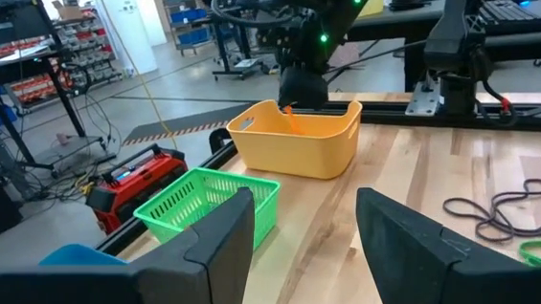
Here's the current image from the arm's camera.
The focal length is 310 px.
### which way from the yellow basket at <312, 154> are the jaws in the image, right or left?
left

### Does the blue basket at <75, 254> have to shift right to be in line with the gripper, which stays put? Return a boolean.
true

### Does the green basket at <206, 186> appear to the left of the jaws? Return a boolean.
true

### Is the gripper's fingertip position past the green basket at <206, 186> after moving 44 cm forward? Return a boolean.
true

